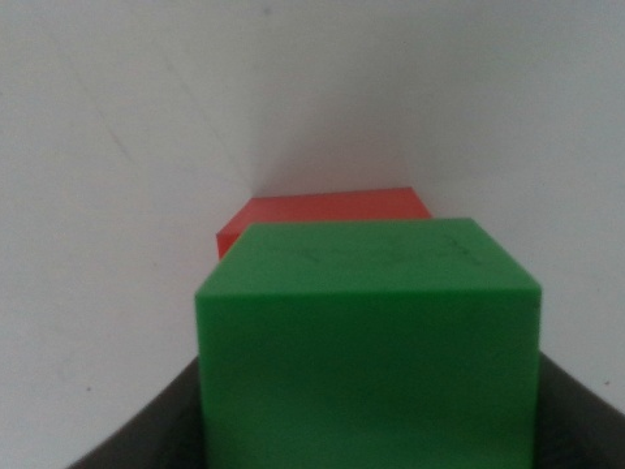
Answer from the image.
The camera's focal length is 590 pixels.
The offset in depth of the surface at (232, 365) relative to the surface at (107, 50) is -7.8 cm.
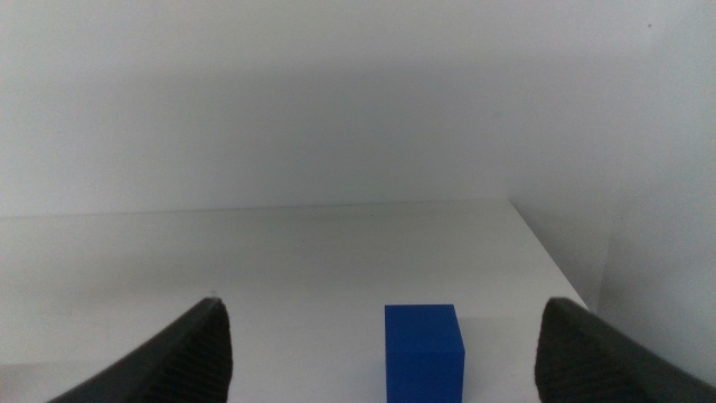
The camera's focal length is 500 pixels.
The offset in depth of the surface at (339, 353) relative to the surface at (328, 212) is -24.8 cm.
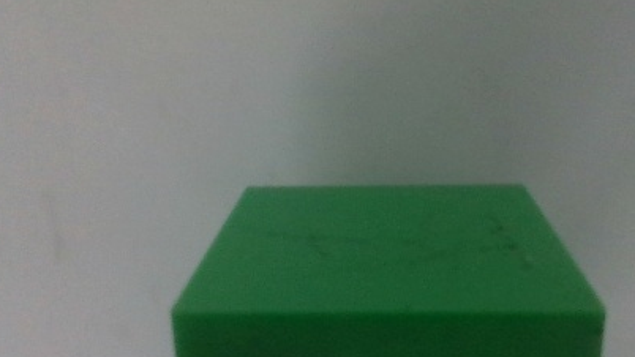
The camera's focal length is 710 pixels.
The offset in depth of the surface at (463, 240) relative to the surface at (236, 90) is -4.3 cm.
